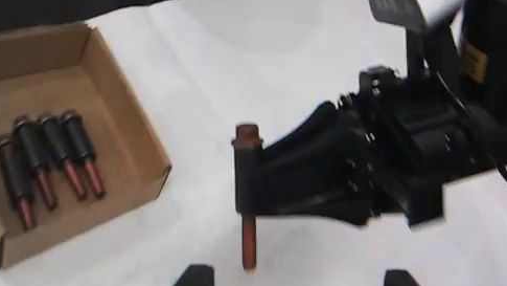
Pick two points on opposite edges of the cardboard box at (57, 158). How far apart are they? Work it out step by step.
Physical span ≈ 16.7 cm
Edge pixels: (0, 33), (89, 228)
Span in pixels = sqrt((89 - 0)^2 + (228 - 33)^2) = 214 px
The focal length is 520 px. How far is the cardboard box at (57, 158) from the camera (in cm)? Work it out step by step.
Distance = focal length * physical span / span in pixels = 520 * 16.7 / 214 = 40.6 cm
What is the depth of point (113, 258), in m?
0.393
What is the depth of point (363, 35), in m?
0.720
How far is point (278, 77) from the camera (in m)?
0.607
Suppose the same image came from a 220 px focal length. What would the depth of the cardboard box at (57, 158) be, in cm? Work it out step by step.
Distance = focal length * physical span / span in pixels = 220 * 16.7 / 214 = 17.2 cm
